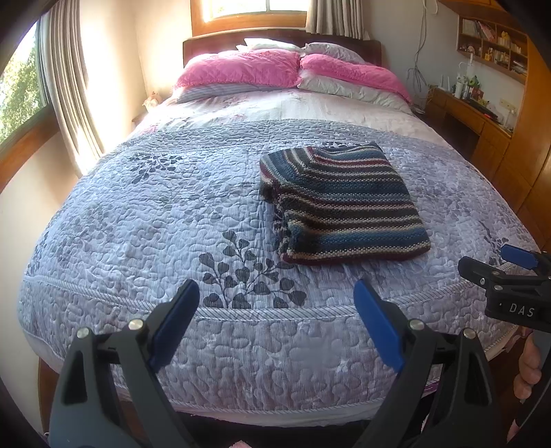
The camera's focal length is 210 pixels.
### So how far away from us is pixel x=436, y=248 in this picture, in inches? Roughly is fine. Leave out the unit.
12

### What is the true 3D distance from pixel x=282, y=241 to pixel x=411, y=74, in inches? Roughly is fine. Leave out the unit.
98

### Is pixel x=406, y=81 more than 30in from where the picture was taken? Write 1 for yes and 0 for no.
1

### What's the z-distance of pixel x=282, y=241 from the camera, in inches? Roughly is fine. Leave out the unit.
13

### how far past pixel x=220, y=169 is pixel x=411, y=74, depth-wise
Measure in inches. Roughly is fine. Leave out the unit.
38

